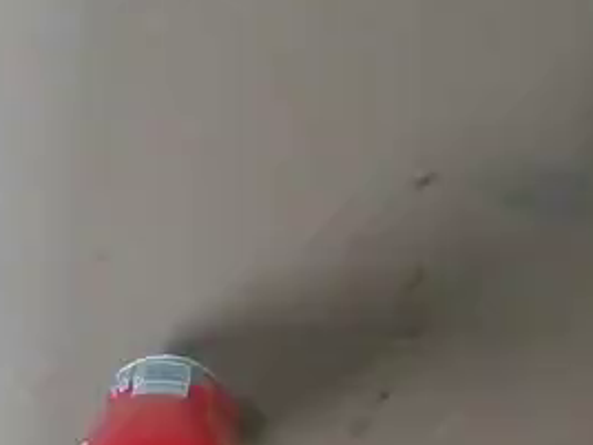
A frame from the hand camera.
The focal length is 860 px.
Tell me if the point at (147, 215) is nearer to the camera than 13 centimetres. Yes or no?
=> No.
